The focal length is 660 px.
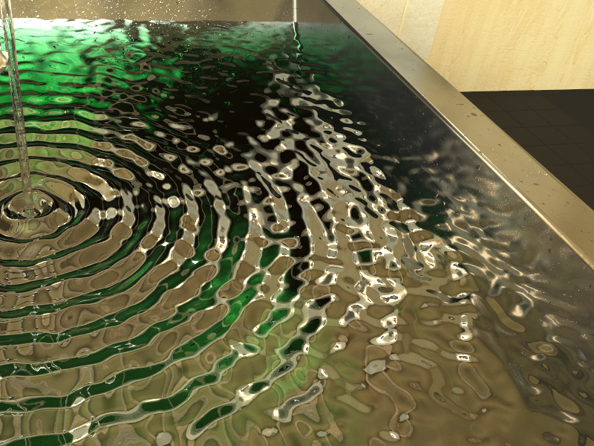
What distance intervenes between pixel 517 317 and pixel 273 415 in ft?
1.32

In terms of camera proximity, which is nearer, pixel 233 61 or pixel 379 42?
pixel 379 42

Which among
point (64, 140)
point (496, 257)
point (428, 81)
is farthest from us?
point (428, 81)

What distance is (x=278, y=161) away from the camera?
3.96 feet

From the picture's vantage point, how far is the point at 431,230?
3.60ft

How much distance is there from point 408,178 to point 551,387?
1.60ft

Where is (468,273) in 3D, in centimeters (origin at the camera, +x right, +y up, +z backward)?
(26, -8, -101)

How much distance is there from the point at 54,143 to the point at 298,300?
554 mm

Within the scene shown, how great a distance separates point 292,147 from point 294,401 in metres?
0.60

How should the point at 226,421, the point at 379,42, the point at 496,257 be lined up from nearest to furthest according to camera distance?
the point at 226,421 → the point at 496,257 → the point at 379,42

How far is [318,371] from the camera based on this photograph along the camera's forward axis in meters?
0.81

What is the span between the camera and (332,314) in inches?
35.5

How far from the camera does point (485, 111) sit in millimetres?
3065

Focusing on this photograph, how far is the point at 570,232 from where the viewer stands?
944 millimetres

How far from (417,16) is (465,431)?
2017 millimetres

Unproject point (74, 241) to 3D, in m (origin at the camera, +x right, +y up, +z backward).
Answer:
(-0.32, -0.03, -0.95)

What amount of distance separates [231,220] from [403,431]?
44 cm

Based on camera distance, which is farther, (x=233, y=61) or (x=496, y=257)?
(x=233, y=61)

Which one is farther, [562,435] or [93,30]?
[93,30]

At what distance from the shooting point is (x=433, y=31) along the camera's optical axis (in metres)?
2.56

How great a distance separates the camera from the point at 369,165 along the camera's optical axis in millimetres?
1242

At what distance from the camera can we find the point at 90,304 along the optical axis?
844 millimetres

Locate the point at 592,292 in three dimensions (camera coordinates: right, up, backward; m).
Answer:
(0.39, -0.09, -0.89)
